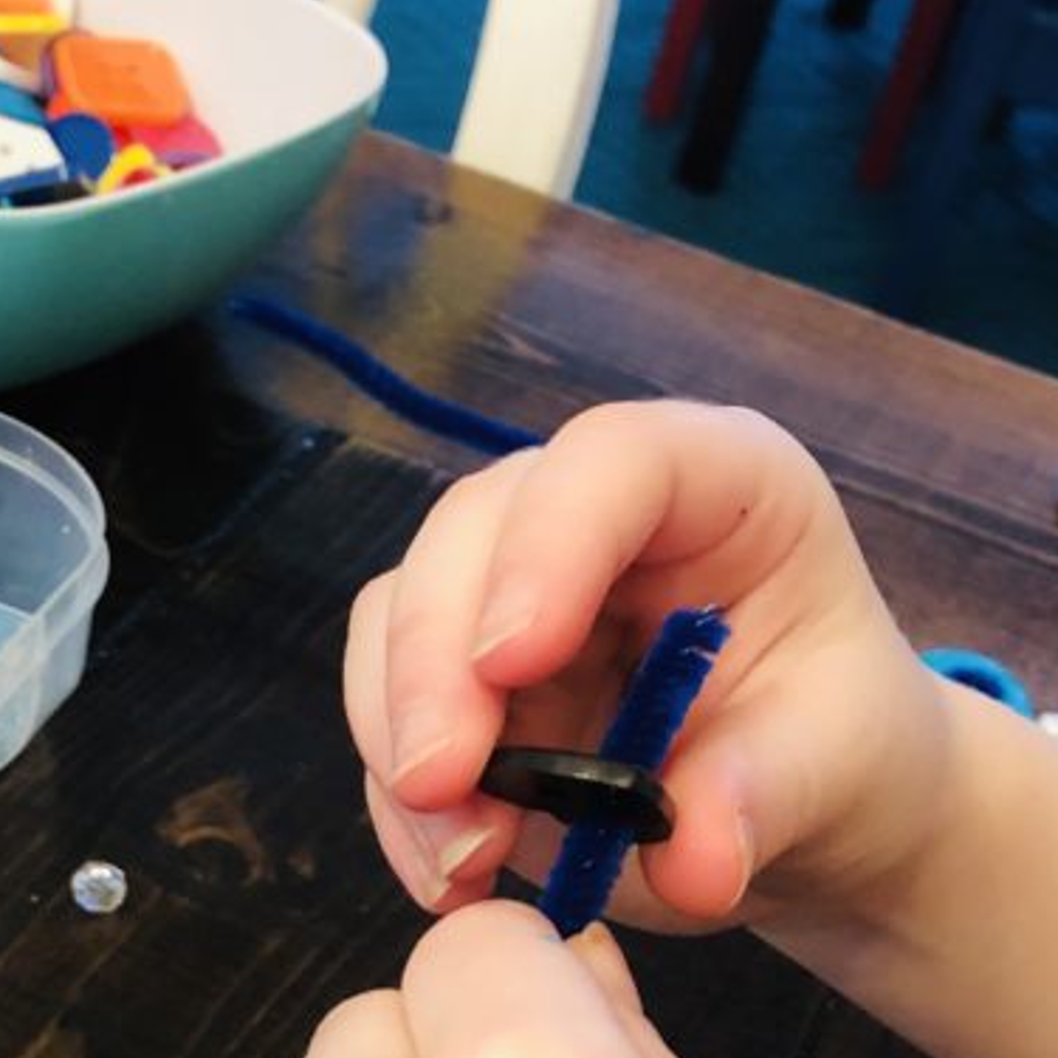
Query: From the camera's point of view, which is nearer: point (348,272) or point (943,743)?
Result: Point (943,743), it seems.
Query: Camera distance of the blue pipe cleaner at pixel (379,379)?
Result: That's 0.629 m.
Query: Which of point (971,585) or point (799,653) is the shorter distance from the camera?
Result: Pretty sure it's point (799,653).
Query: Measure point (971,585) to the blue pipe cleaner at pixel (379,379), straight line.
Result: roughly 0.104 m
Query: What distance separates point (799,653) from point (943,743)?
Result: Close to 0.023 m.
